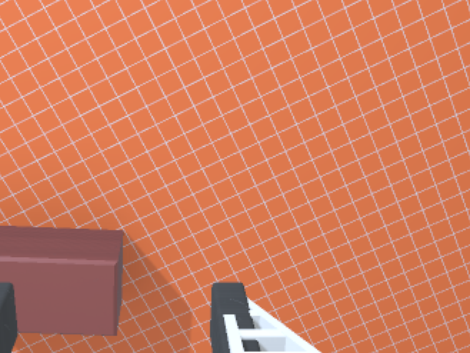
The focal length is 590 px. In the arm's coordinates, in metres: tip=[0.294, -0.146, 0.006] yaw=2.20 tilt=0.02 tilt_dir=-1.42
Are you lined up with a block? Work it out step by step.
Block: pixel (42, 273)
Going straight down, the gripper lands at: (136, 173)
Offset right in the picture ≈ -0.033 m
Offset up in the picture ≈ -0.030 m
Picture right, in the arm's axes = (cos(yaw), sin(yaw)) = (cos(2.20), sin(2.20)) = (-0.589, 0.808)
Picture up, in the arm's axes = (-sin(yaw), cos(yaw)) = (-0.808, -0.589)
Move = offset right * picture right + offset up * picture up = -0.033 * (-0.589, 0.808) + (-0.030) * (-0.808, -0.589) = (0.044, -0.009) m
New position = tip + move = (0.294, -0.146) + (0.044, -0.009) = (0.338, -0.155) m
Distance to move = sqrt(0.044^2 + (-0.009)^2) = 0.045 m
Lined up (within 0.02 m)? 0.045 >= 0.02, so no
